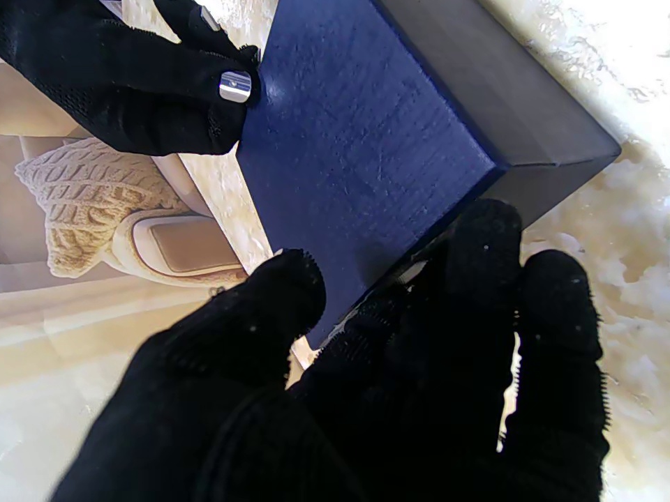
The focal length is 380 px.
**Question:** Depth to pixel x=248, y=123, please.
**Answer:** 20.4cm

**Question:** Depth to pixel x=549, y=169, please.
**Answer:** 11.2cm

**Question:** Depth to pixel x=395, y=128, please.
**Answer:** 11.9cm

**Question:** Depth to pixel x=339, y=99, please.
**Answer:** 13.7cm

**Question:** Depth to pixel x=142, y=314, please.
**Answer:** 40.8cm

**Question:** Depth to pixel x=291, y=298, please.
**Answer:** 8.7cm

